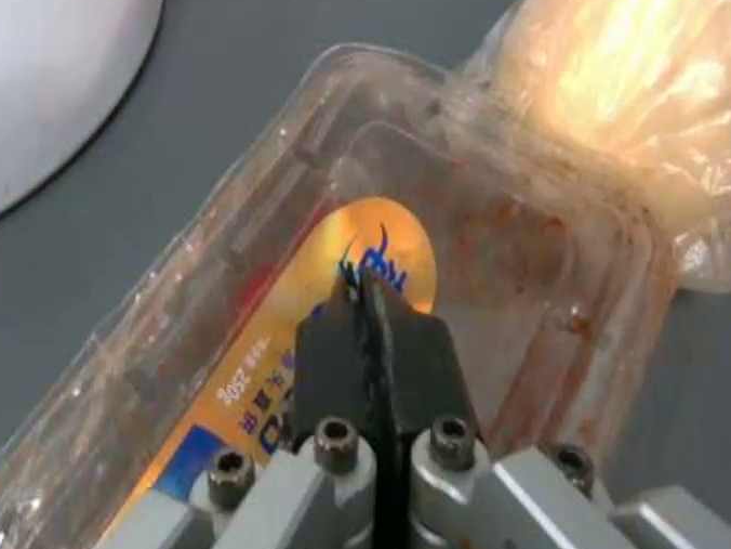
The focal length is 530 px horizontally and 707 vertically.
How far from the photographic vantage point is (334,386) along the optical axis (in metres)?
0.107

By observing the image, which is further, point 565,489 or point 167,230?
point 167,230

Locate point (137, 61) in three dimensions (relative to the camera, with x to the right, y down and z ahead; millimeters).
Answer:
(-96, -67, 215)

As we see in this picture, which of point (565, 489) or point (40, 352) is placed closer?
point (565, 489)

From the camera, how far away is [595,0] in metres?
0.146

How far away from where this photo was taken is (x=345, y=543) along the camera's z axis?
0.088 meters

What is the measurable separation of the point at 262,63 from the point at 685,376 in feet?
0.546

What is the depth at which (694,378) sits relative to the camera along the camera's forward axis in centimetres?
14.1

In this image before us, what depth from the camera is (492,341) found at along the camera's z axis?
15.0 cm

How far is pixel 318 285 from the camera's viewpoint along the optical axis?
13.7 cm

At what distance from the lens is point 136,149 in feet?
0.654

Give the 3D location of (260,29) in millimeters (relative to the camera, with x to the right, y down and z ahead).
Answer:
(-45, -78, 223)

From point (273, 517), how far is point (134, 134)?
0.550ft

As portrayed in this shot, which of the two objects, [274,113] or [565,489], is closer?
[565,489]

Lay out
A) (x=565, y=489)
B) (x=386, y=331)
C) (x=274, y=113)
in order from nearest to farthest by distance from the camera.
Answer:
1. (x=565, y=489)
2. (x=386, y=331)
3. (x=274, y=113)

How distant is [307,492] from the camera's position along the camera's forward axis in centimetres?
7.6

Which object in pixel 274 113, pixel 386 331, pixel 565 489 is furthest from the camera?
pixel 274 113

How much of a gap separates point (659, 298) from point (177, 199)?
153 mm

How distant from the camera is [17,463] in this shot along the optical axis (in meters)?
0.142

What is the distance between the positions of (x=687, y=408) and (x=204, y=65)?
191 mm

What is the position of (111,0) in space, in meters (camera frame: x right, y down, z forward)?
(-0.097, -0.079, 0.195)

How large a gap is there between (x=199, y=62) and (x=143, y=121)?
0.031 m
